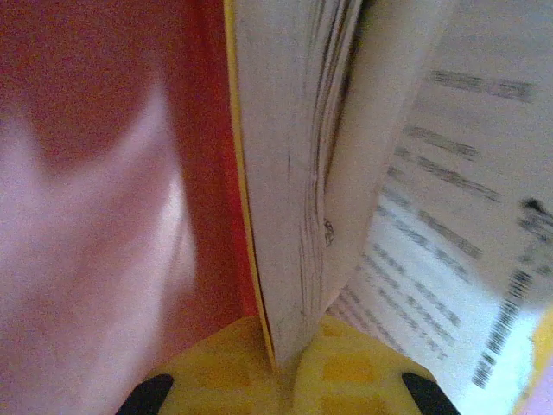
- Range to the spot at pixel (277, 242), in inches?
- 2.7 in
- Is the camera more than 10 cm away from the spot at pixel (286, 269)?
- No
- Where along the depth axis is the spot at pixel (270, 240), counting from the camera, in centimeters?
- 6.6 cm
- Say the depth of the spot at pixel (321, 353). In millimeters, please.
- 71 mm
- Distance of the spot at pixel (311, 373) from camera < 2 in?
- No
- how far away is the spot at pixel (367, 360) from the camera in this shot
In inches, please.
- 2.7 in
